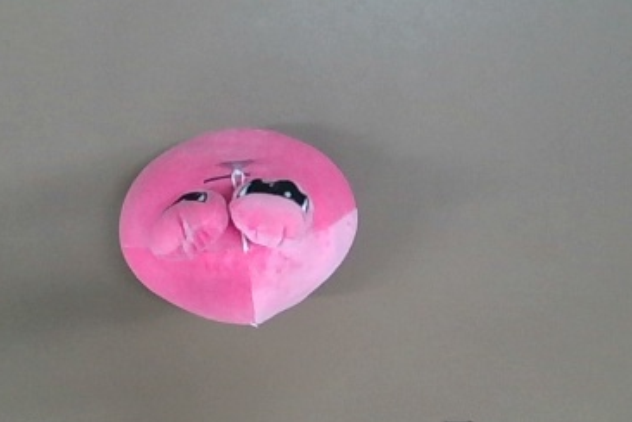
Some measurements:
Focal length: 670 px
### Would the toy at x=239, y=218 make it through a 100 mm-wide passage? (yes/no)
no

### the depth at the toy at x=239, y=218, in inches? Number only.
17.4

